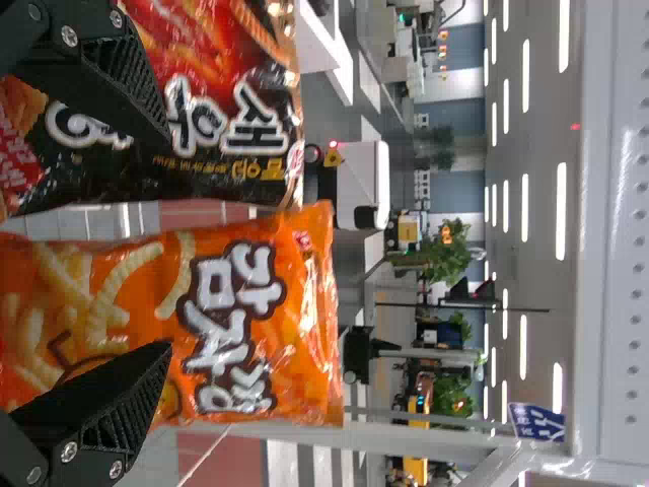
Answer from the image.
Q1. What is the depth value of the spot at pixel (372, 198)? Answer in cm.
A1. Looking through the camera, the spot at pixel (372, 198) is about 323 centimetres away.

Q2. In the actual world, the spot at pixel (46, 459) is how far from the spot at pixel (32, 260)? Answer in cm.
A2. The distance from the spot at pixel (46, 459) to the spot at pixel (32, 260) is 18 centimetres.

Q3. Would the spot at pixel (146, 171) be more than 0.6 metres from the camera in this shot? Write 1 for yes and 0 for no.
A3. 0

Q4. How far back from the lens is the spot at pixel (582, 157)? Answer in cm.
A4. The camera is separated from the spot at pixel (582, 157) by 24 centimetres.

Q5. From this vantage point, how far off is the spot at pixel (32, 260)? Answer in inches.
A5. Looking through the camera, the spot at pixel (32, 260) is about 9 inches away.

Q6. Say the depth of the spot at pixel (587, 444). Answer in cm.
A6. Looking through the camera, the spot at pixel (587, 444) is about 26 centimetres away.

